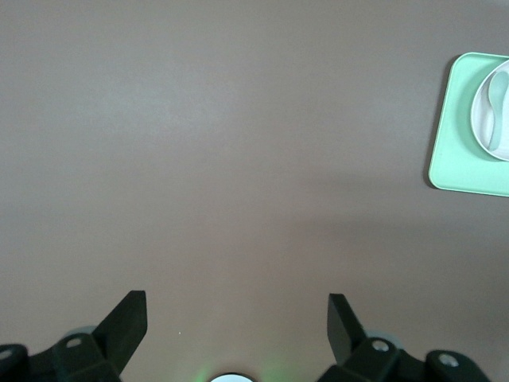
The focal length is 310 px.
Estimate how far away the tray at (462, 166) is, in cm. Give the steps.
Real size ≈ 27.4 cm
Opposite edges: (468, 52), (468, 192)
Size in the image = 192 − 52 = 140 px
Distance from the camera = focal length × real size ÷ size in the image = 310 × 27.4 ÷ 140 = 60.7 cm
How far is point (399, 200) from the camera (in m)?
0.644
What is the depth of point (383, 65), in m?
0.597
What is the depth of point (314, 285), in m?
0.678
